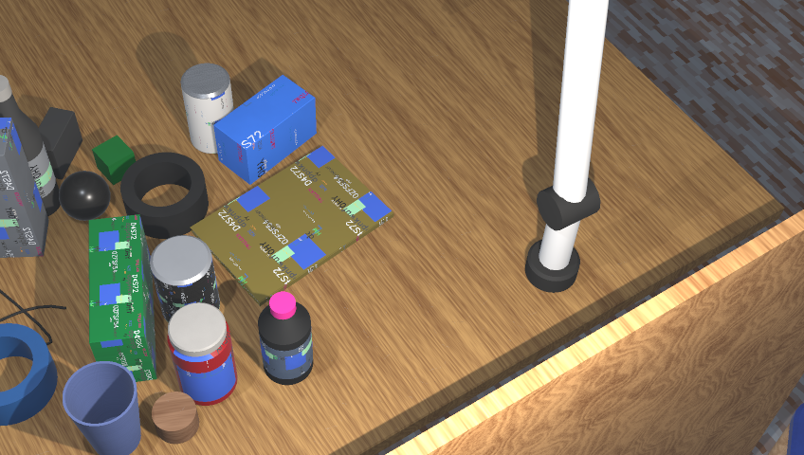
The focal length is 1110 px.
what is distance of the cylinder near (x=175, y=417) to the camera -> Approx. 1.30 m.
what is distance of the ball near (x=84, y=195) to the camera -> Approx. 1.45 m.
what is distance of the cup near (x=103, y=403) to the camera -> Approx. 1.30 m.
